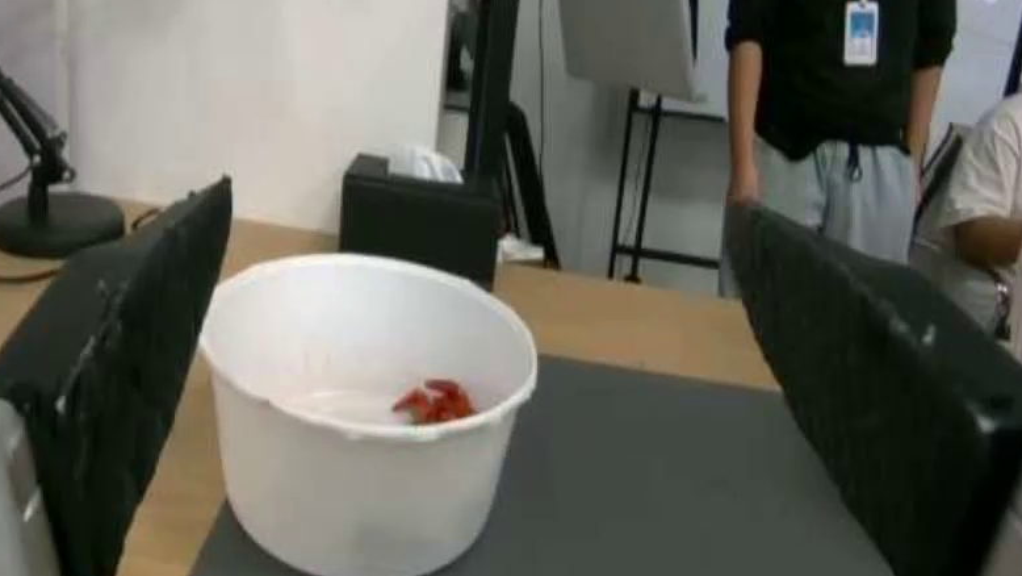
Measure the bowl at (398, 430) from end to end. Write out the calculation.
Actual size ≈ 18.2 cm
Edges: (213, 377), (503, 460)
Size in pixels = √((503 - 213)² + (460 - 377)²) = 302 px
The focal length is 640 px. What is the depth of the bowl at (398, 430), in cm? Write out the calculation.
Distance from the camera = focal length × actual size / size in pixels = 640 × 18.2 / 302 = 38.6 cm
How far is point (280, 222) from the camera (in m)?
0.944
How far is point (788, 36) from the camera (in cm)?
164.2
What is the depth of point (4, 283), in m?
0.672
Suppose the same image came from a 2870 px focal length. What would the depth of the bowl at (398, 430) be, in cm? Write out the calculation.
Distance from the camera = focal length × actual size / size in pixels = 2870 × 18.2 / 302 = 173.0 cm
